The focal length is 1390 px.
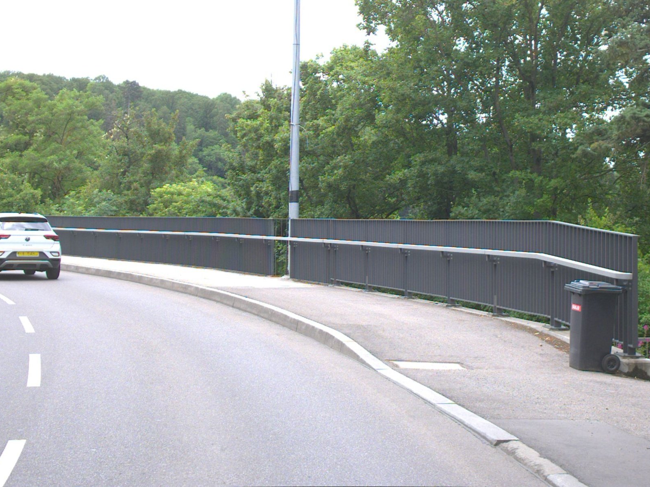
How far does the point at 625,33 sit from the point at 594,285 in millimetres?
16605

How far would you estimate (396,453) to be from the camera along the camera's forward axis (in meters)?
9.28

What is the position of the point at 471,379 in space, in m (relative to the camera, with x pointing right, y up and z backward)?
(1.41, -1.30, -13.34)

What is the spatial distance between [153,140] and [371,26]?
21554mm

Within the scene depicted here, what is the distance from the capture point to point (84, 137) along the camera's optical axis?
6662 cm

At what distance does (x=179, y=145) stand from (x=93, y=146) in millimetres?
14141

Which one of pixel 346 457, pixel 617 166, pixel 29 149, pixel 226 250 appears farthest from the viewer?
pixel 29 149

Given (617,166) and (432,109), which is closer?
(617,166)

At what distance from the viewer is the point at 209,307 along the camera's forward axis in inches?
935

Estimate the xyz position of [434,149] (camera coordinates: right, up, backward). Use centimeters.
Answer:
(253, 216, -3214)

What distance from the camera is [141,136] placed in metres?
51.2

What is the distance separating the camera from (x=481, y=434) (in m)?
9.94

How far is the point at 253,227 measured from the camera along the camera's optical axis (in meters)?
33.3

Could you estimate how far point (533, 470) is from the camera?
8494 mm

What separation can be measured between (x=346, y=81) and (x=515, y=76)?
462 centimetres

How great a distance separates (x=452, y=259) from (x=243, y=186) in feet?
66.0

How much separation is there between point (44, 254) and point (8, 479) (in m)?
23.9

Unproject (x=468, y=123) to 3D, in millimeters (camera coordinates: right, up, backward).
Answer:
(3261, 2718, -31544)

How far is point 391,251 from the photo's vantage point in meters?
24.6

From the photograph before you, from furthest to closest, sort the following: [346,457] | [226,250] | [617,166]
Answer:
1. [226,250]
2. [617,166]
3. [346,457]

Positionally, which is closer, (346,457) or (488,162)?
(346,457)

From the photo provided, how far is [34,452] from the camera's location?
922 centimetres

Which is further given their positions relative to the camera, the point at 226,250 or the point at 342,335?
the point at 226,250
